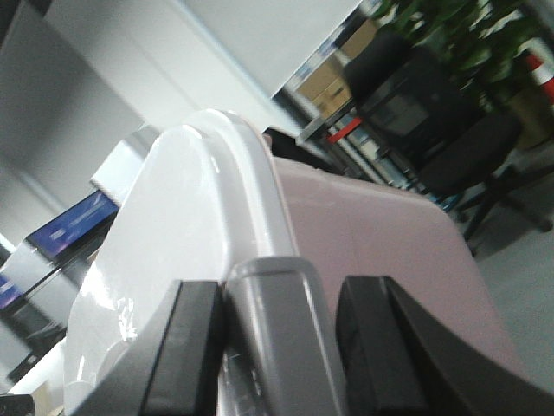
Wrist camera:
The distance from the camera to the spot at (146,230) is 186 millimeters.
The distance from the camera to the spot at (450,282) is 230 millimeters.
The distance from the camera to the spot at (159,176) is 188 millimeters.
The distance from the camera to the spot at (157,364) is 78 millimeters.
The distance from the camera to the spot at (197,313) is 94 millimeters.
